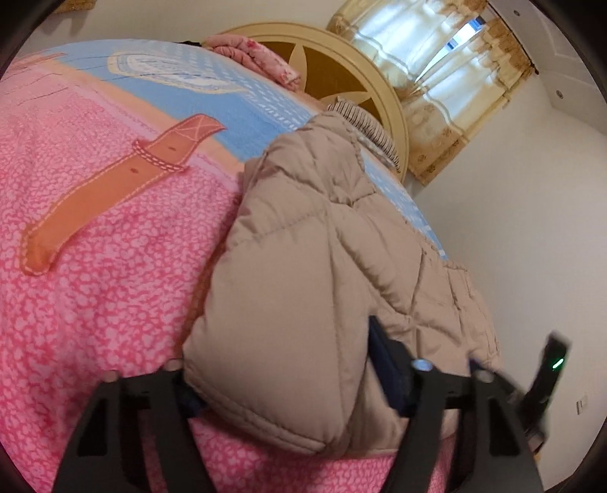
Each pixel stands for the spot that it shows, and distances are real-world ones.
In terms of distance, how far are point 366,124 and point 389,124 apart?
1.146 ft

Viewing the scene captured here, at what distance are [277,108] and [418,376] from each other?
497 mm

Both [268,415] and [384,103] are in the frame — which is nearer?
[268,415]

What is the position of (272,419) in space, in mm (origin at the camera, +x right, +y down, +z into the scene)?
(-8, 53, 63)

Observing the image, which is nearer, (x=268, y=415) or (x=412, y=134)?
(x=268, y=415)

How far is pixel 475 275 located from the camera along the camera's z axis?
1.38 metres

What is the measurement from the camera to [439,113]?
4.280ft

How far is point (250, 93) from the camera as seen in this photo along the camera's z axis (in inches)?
14.39

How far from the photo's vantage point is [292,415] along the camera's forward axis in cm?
6.4

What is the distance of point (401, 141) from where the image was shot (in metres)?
1.49

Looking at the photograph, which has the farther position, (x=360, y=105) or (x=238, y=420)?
(x=360, y=105)

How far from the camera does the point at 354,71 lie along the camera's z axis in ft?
3.90

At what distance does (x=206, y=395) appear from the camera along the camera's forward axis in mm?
63

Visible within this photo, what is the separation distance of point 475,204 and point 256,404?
2.23 m

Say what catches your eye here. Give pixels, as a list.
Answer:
- beige quilted puffer jacket (323, 235)

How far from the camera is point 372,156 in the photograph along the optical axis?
105.3 centimetres

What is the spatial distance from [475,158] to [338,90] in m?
1.35

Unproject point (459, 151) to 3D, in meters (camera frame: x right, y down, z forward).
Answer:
(1.354, -0.906, 1.431)
